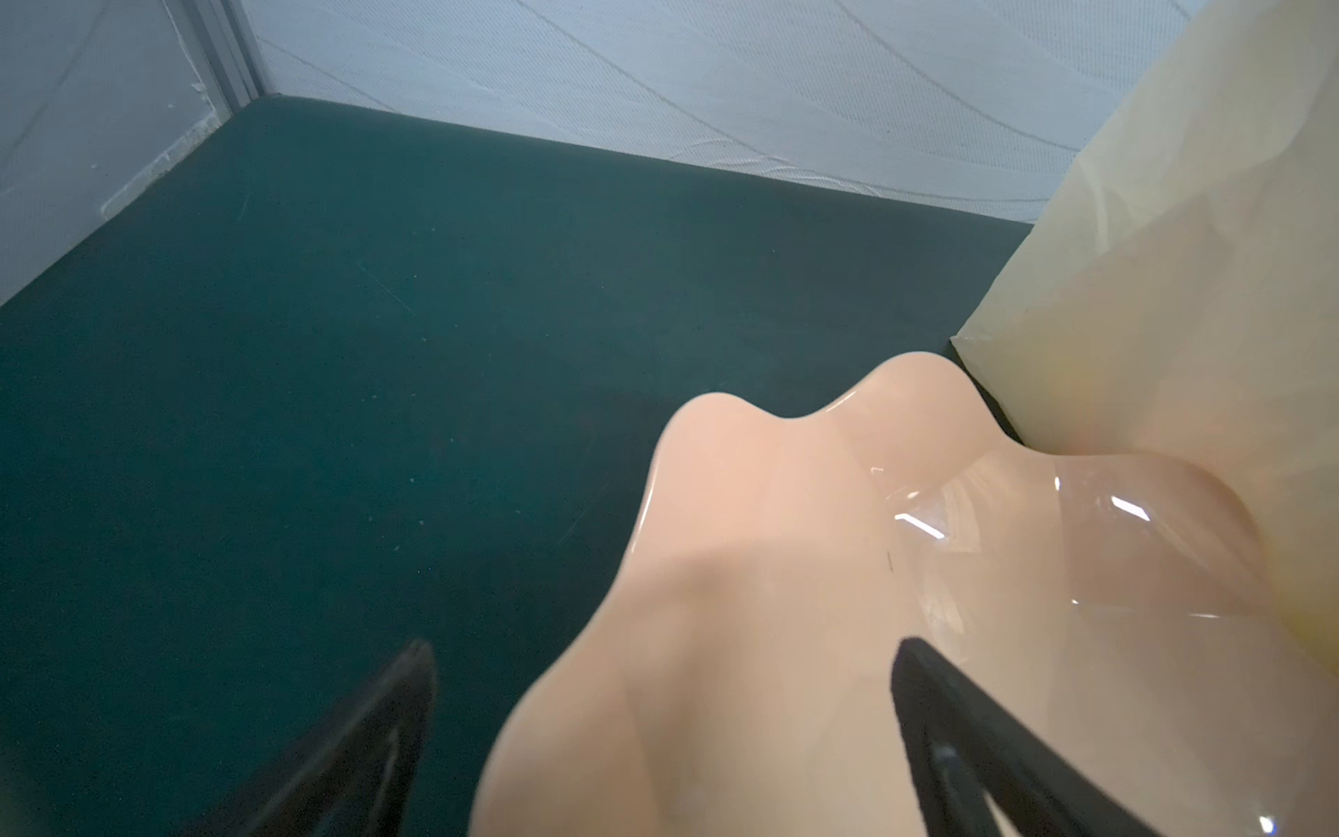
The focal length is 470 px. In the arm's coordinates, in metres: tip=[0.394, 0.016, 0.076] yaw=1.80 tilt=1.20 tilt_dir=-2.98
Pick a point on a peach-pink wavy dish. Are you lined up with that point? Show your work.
Peach-pink wavy dish: pixel (784, 580)
Spot straight below the gripper: (626, 742)
Gap right in the picture ~ 0.050 m
Gap up in the picture ~ 0.041 m
Picture right, in the arm's axes = (cos(yaw), sin(yaw)) = (cos(1.80), sin(1.80)) = (-0.227, 0.974)
Picture up, in the arm's axes = (-sin(yaw), cos(yaw)) = (-0.974, -0.227)
Move = gap right * picture right + gap up * picture up = 0.050 * (-0.227, 0.974) + 0.041 * (-0.974, -0.227) = (-0.051, 0.039) m
New position = tip + move = (0.394, 0.016) + (-0.051, 0.039) = (0.343, 0.055) m
Length of the move = sqrt((-0.051)**2 + 0.039**2) = 0.064 m
Lined up (within 0.02 m)? 0.064 >= 0.02, so no
